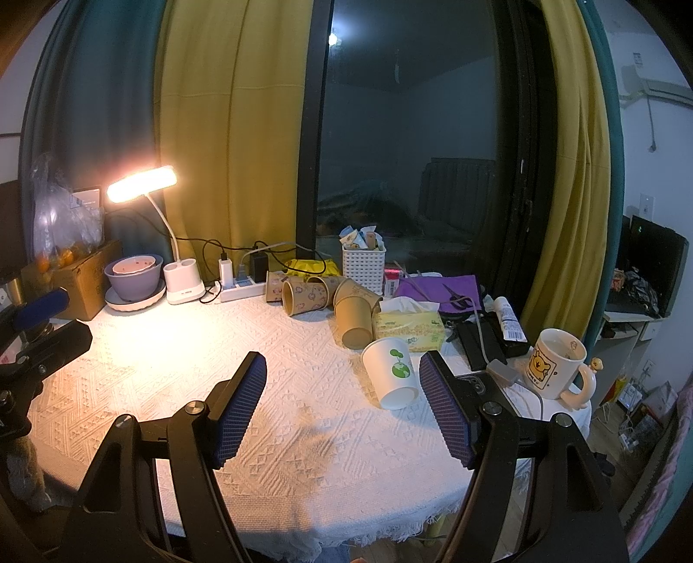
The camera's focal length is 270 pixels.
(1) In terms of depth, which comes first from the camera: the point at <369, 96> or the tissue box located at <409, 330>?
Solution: tissue box located at <409, 330>
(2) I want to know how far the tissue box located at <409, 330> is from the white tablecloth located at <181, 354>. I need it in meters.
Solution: 0.394
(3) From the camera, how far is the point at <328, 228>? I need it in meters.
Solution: 0.741
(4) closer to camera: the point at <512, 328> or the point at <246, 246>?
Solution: point at <512, 328>
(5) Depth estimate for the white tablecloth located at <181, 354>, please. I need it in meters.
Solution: 0.392
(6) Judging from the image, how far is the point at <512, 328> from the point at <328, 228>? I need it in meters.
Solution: 0.536
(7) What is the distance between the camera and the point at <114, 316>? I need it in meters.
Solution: 0.442
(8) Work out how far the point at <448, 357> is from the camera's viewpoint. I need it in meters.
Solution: 0.425
